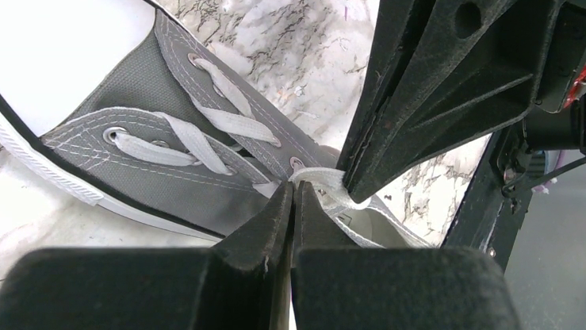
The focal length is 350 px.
Where should a highlight box go to cover the shoe near x=110, y=101, right or left?
left

To close the horizontal gap between the shoe near x=110, y=101 and the gripper by moving only the gripper, should it be shifted right or left?
left

If something struck the top metal eyelet near x=110, y=132 on its right as seen in the photo, would the top metal eyelet near x=110, y=132 move toward the edge or the middle of the frame?
the edge

